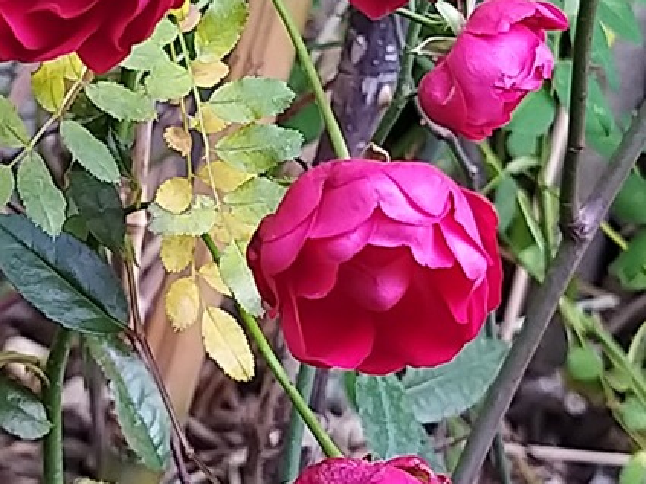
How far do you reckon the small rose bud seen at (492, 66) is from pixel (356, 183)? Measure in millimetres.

48 mm

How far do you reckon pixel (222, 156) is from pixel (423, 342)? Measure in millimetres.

107 mm

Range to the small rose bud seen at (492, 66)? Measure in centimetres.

40 cm

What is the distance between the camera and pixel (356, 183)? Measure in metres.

0.38 m

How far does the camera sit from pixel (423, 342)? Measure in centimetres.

38 cm

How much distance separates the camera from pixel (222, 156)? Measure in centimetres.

47 cm

